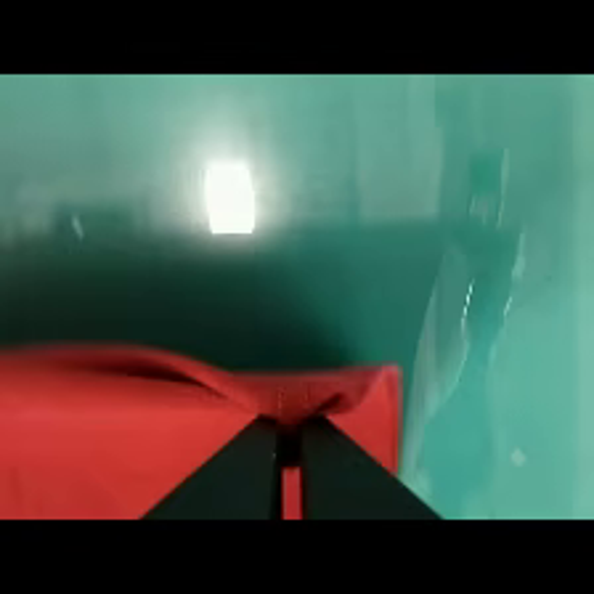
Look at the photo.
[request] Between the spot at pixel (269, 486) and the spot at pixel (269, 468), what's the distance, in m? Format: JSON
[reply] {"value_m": 0.007}
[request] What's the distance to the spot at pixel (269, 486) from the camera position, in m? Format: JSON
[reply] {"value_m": 0.120}
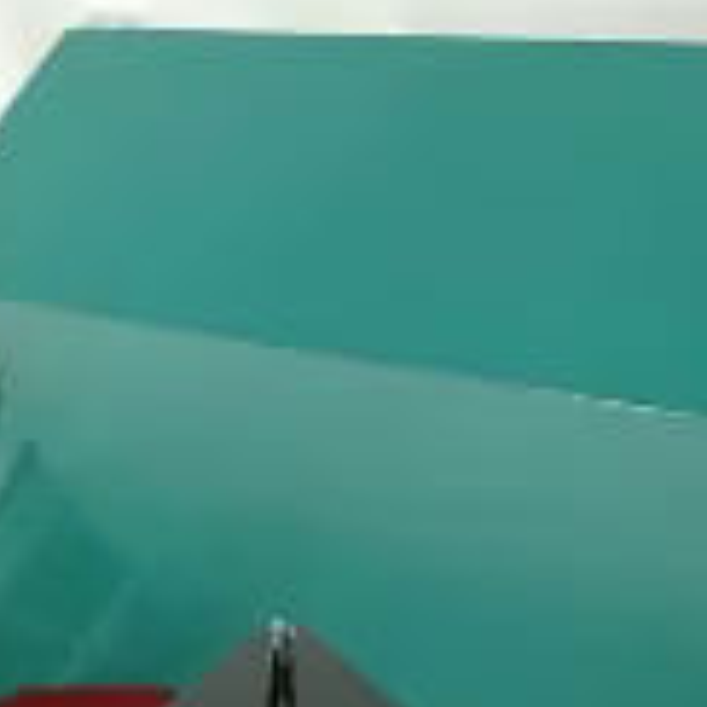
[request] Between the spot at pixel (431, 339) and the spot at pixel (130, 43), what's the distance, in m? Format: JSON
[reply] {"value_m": 0.511}
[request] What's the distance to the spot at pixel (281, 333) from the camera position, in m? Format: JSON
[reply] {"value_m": 0.912}
